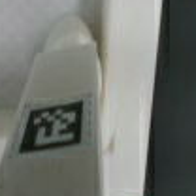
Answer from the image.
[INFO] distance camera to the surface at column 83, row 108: 11.3 cm
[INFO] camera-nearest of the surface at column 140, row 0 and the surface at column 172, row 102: The surface at column 140, row 0
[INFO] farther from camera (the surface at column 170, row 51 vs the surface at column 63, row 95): The surface at column 170, row 51
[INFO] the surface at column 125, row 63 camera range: 17.2 cm
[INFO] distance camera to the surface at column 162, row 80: 20.8 cm
